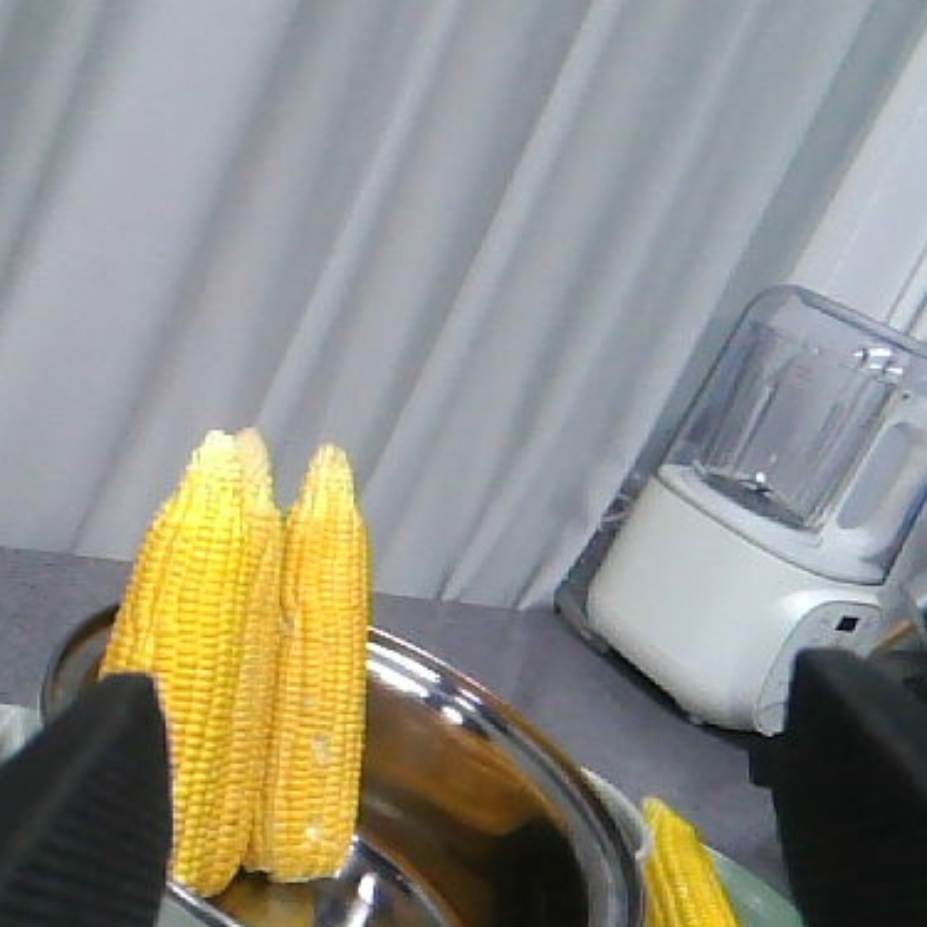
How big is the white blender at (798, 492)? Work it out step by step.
True size ≈ 36.2 cm
Edges: (680, 706), (888, 330)
Size in the image = √((888 - 680)² + (706 - 330)²) = 430 px
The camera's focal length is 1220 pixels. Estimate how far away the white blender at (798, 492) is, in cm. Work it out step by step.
Depth = focal length × true size / size in the image = 1220 × 36.2 / 430 = 102.7 cm
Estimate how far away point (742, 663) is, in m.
0.988
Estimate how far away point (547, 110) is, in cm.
85.6
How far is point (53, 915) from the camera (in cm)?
8.7
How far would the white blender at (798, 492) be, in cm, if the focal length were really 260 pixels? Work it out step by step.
Depth = focal length × true size / size in the image = 260 × 36.2 / 430 = 21.9 cm
